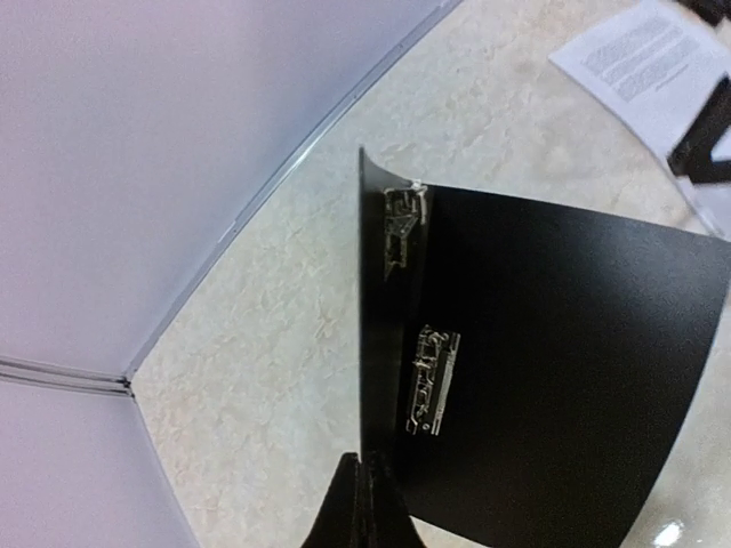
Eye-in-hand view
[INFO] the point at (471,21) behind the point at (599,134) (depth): 12.2 centimetres.
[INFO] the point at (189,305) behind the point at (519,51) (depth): 15.0 centimetres.
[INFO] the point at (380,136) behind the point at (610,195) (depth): 15.3 centimetres.
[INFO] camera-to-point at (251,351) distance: 48.7 centimetres.
